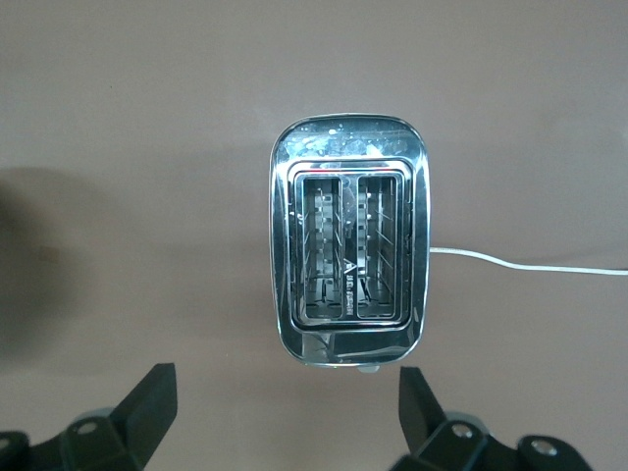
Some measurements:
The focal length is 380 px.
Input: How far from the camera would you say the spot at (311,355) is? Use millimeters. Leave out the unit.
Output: 384
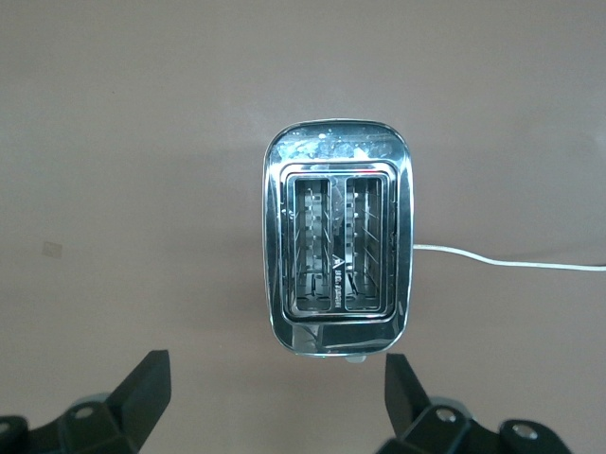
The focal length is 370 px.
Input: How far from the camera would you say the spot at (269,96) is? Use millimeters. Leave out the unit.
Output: 533
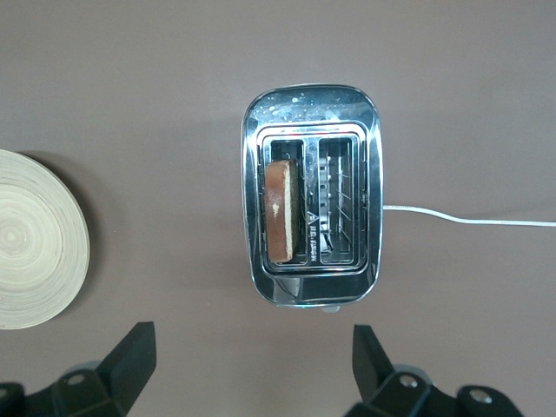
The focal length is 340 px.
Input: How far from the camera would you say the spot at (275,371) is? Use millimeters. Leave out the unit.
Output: 601
